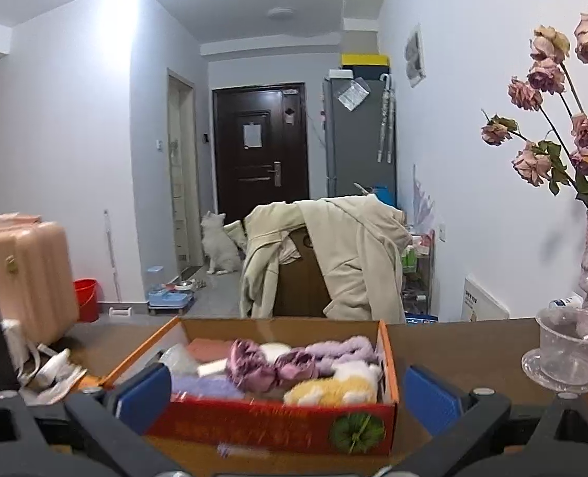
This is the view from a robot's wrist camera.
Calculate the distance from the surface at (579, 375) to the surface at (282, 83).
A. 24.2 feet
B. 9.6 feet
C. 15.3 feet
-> C.
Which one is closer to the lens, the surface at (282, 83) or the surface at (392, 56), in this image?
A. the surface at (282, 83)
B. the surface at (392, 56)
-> B.
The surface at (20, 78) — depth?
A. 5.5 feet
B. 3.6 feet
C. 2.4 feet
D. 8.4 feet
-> D.
